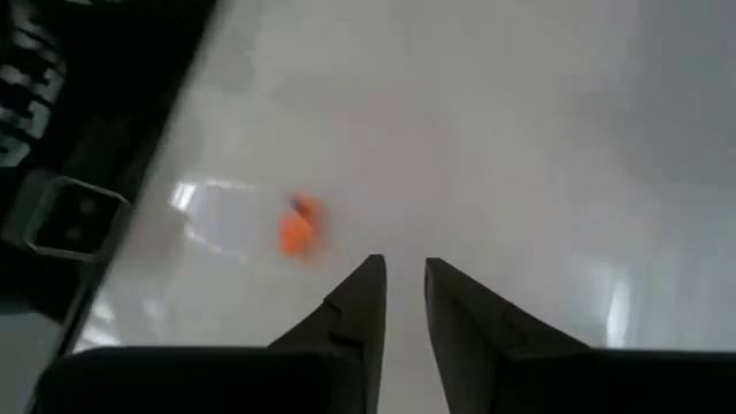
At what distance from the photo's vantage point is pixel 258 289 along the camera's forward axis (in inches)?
7.63

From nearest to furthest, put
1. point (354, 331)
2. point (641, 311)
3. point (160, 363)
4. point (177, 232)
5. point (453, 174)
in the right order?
point (160, 363), point (354, 331), point (641, 311), point (453, 174), point (177, 232)

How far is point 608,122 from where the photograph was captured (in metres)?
0.176

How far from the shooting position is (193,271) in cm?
20.7

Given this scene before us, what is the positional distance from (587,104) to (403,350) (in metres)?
0.147

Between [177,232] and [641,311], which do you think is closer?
[641,311]

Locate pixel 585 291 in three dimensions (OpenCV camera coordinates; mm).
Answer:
(90, 35, 157)

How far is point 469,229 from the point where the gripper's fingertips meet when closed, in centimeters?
7.7

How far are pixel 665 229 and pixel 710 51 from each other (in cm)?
8.9

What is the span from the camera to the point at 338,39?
0.235 m

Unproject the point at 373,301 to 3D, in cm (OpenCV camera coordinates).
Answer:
(0.0, 1.9, 7.5)

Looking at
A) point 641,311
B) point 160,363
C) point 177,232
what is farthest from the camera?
point 177,232

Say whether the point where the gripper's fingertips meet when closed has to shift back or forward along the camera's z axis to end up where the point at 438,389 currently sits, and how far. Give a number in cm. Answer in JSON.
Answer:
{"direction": "forward", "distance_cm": 4.9}

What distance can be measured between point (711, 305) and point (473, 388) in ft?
0.451

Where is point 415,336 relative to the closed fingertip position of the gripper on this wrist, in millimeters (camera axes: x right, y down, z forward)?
(8, 39, 59)

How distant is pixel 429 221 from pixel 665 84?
0.127m

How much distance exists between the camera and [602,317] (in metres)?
0.153

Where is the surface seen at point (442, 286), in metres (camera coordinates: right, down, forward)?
(0.015, 0.018, 0.084)

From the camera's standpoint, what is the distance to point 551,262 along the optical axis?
0.164 m

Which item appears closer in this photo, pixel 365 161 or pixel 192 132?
pixel 365 161

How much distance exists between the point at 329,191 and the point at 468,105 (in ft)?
0.287

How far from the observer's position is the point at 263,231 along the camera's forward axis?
20.5 cm

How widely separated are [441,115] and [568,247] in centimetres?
9.1

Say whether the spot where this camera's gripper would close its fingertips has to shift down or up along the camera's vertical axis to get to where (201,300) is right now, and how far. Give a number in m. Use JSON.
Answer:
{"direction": "down", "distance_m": 0.031}

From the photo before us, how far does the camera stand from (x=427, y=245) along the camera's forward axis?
180 millimetres

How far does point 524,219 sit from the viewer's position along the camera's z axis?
173 mm
